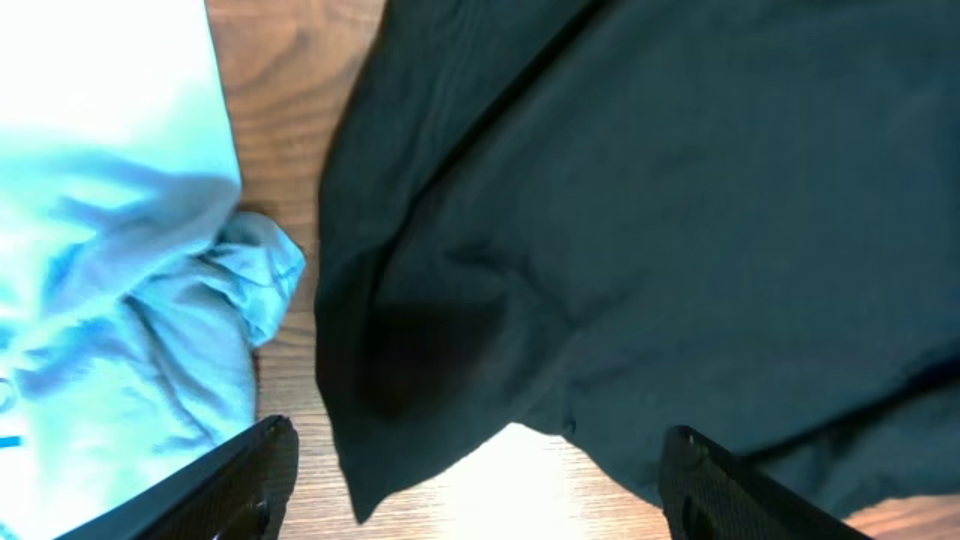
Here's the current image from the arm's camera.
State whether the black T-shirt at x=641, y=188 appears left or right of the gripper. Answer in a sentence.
To reach the black T-shirt at x=641, y=188, the hand has to go right.

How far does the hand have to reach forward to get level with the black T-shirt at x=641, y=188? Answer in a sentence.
Ignoring sideways offset, the black T-shirt at x=641, y=188 is ahead of the fingertips along the tool axis by 16.0 cm.

